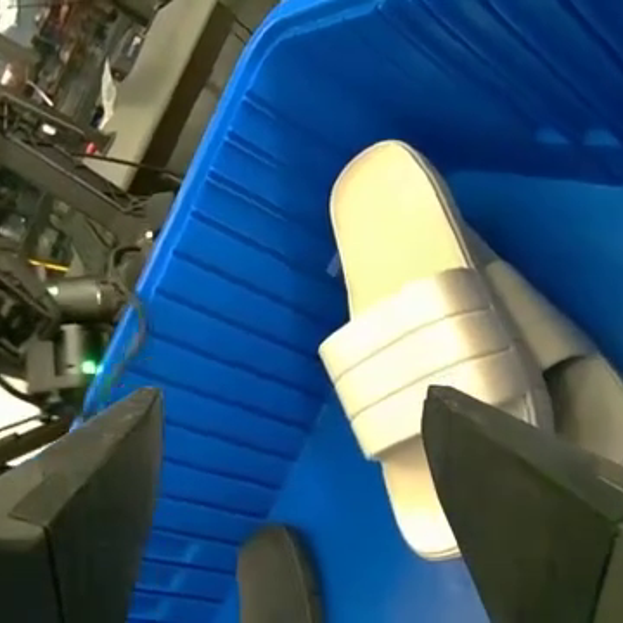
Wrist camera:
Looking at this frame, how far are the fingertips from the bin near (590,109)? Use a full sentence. Measured at the fingertips, my distance to the bin near (590,109) is 27 cm.
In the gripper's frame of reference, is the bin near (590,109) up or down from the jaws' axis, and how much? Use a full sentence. For the arm to point straight at the bin near (590,109), its up/down shift in gripper coordinates is 5 cm up.
